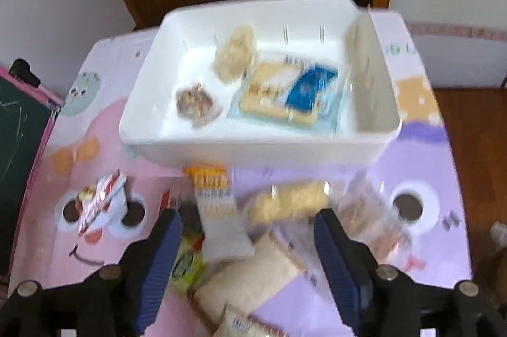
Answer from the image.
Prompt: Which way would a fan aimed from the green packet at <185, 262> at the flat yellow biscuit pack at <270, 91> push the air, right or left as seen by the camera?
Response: right

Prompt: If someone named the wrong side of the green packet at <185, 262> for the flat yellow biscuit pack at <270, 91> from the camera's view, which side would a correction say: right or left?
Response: right

